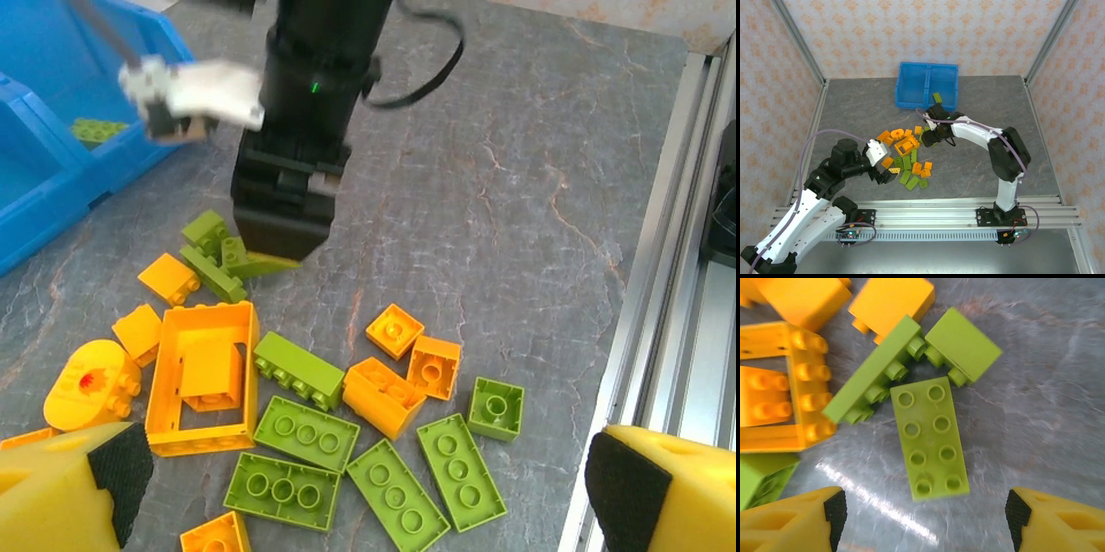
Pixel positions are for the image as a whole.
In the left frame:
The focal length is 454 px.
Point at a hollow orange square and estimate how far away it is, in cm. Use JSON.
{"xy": [161, 386], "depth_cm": 30.2}
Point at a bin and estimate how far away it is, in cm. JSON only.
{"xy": [46, 184], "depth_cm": 37.8}
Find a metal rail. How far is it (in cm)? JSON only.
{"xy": [677, 264], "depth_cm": 37.7}
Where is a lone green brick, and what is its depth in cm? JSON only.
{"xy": [101, 129], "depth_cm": 47.1}
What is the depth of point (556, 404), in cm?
31.3
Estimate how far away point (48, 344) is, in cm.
35.4
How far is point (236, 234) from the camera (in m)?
0.41
